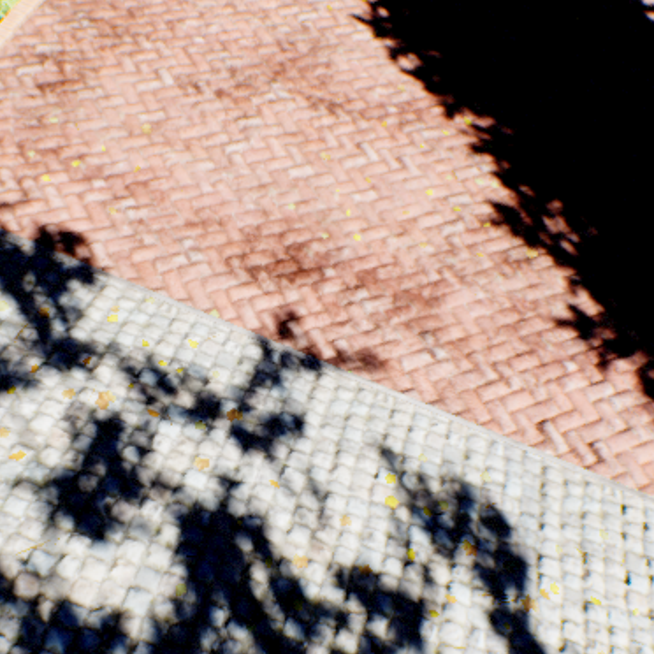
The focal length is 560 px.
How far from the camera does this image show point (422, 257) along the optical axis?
20.3ft

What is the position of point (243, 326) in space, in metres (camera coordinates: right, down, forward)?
(-0.80, 0.00, 5.20)

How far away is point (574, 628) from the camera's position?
429 centimetres

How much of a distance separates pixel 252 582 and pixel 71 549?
4.18 ft

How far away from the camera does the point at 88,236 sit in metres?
5.28

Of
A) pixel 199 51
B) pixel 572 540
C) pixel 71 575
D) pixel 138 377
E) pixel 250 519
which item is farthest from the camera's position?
pixel 199 51

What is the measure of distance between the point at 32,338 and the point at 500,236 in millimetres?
4932

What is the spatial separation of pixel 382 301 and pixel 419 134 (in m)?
2.53

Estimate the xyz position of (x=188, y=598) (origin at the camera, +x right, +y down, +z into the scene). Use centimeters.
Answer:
(-93, 184, 353)

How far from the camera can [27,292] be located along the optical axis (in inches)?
184

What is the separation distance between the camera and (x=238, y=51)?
7.22 m

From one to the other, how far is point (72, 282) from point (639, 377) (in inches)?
217

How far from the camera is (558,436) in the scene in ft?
17.8

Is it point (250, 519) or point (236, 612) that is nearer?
point (236, 612)

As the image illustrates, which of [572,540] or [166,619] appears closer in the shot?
[166,619]

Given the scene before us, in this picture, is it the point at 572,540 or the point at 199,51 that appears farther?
the point at 199,51

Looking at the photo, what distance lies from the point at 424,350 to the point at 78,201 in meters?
3.70

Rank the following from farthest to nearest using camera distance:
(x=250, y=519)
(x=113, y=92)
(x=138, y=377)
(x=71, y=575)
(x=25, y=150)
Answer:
(x=113, y=92)
(x=25, y=150)
(x=138, y=377)
(x=250, y=519)
(x=71, y=575)

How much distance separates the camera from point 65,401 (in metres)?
4.13

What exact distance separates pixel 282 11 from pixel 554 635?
25.2 feet

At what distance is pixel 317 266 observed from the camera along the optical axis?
578cm

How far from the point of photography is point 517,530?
4.69 meters

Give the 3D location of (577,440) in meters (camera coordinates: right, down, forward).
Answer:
(2.23, 1.06, 5.47)
